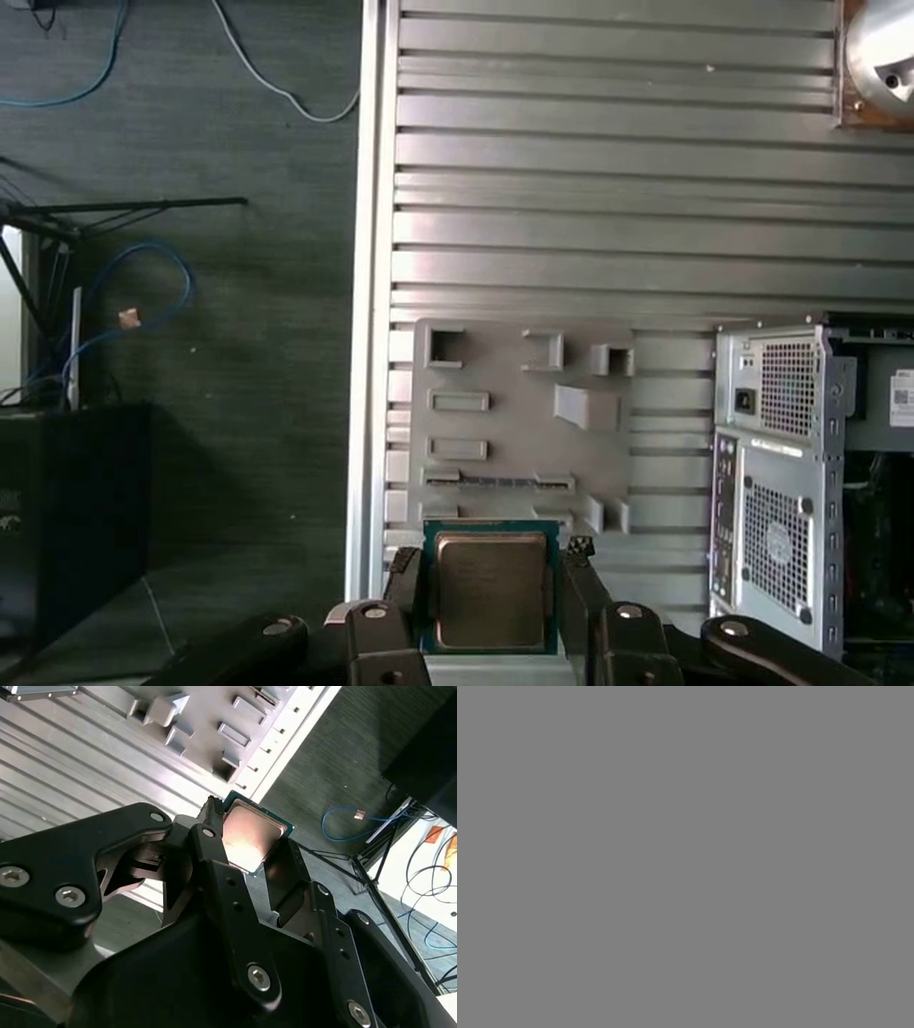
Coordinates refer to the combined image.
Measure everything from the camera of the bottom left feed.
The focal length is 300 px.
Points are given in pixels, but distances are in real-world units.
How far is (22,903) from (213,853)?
5.6cm

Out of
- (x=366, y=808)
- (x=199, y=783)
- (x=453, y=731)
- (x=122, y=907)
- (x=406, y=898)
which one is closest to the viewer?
(x=199, y=783)

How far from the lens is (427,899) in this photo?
1600 millimetres

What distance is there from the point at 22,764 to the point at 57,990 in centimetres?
64.1

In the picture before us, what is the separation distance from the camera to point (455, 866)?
1477 millimetres

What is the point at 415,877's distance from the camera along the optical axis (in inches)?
59.80

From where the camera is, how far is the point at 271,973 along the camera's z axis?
0.226 feet

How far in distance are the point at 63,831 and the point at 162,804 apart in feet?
1.72

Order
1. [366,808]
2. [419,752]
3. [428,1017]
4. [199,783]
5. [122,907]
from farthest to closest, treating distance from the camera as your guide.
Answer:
[122,907] > [366,808] > [419,752] > [199,783] > [428,1017]

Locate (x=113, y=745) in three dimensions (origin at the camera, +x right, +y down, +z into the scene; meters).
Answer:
(-0.208, -0.202, 0.531)

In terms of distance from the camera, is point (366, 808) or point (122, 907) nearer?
point (366, 808)

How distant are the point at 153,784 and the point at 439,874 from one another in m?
1.56

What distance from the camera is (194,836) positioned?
10.8 cm

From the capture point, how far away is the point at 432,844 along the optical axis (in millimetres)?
1412

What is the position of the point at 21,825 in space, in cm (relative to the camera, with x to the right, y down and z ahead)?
(-44.2, -6.8, 62.3)

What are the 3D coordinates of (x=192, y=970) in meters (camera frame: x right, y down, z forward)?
(-0.008, 0.026, 0.068)

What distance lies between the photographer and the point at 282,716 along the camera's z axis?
49.3cm

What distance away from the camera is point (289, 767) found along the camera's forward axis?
1376 mm

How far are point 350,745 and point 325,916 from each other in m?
1.41

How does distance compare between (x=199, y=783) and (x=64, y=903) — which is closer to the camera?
(x=64, y=903)

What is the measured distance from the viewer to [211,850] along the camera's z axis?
0.10 m

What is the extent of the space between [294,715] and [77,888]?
1.678ft
